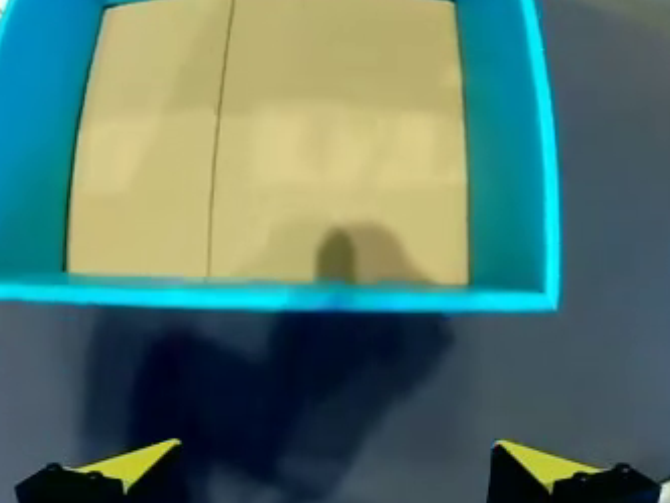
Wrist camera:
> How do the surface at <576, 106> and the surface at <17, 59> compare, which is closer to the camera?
the surface at <17, 59>
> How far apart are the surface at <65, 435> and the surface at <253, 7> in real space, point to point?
45.1 centimetres
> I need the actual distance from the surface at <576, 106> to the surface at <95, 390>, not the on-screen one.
53.3 centimetres
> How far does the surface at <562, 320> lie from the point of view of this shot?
34.4 centimetres
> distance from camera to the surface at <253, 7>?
35.1 centimetres
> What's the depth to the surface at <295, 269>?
33.7 centimetres
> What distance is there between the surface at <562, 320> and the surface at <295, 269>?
24.1 centimetres
